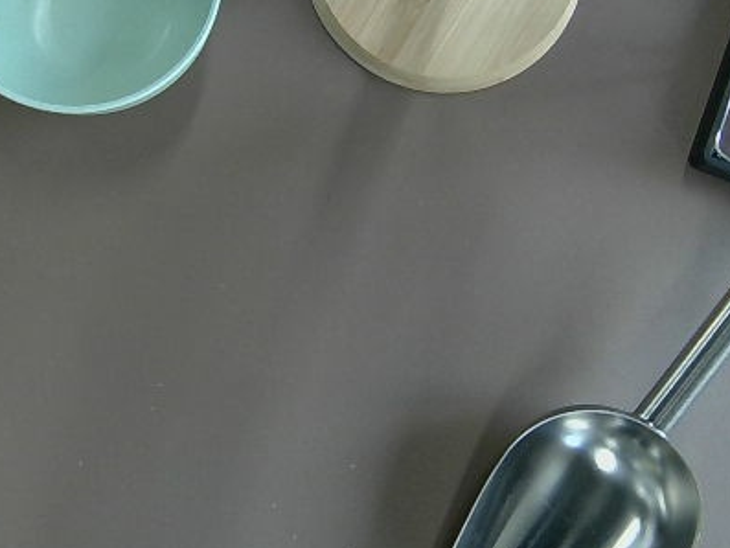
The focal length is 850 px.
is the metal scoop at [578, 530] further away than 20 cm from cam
yep
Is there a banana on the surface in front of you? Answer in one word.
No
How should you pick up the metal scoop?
Grip it by its handle.
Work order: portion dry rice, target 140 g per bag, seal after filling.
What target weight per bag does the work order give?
The work order gives a target of 140 g per bag.
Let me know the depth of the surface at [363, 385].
Roughly 43.7 cm from the viewpoint.
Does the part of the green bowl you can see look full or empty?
The visible part of the green bowl looks empty.
